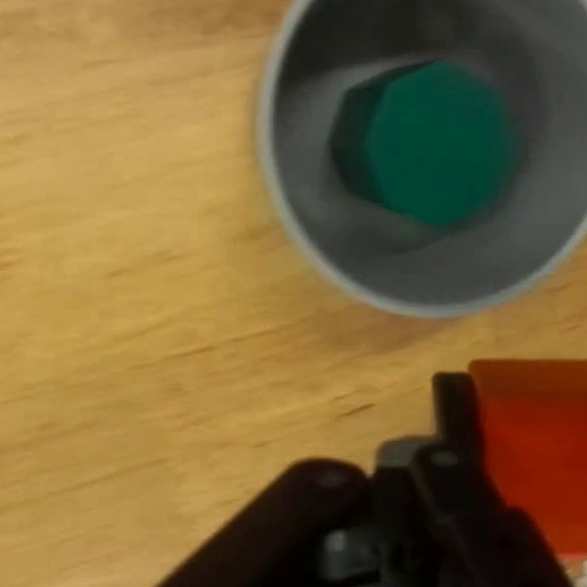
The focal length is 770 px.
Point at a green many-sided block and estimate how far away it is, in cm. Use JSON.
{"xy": [420, 135], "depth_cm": 18.4}
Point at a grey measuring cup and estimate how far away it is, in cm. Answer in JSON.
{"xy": [498, 15], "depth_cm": 19.5}
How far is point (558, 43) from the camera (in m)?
0.19
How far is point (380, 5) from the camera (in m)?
0.20
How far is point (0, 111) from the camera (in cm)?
19.4
